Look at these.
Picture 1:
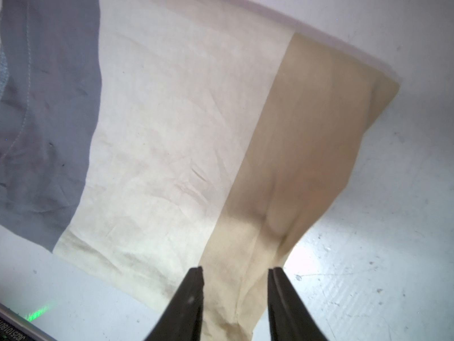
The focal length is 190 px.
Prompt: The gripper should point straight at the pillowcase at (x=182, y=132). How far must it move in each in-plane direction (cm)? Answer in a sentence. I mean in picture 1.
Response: To point right at the pillowcase at (x=182, y=132), I need to shift 4.6 cm to the left and 4.7 cm up.

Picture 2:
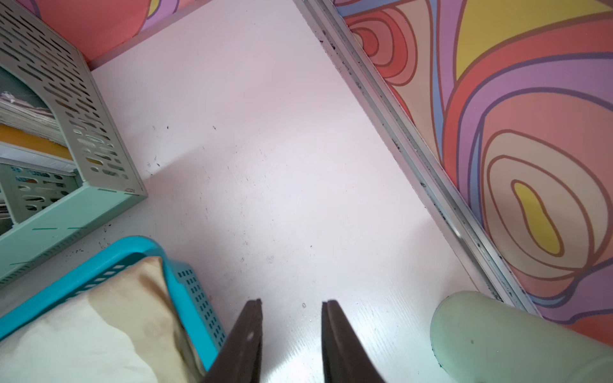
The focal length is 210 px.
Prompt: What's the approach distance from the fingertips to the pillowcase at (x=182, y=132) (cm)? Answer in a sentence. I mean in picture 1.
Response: Measured along the approach axis, the fingertips are short of the pillowcase at (x=182, y=132) by 7.7 cm.

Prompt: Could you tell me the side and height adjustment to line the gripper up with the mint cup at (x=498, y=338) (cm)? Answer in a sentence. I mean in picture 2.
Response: For the TCP to aim directly at the mint cup at (x=498, y=338), the required in-plane correction is 18.8 cm to the right and 11.9 cm down.

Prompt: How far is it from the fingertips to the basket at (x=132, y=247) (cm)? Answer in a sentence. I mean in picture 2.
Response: The separation between the fingertips and the basket at (x=132, y=247) measures 18.9 cm.

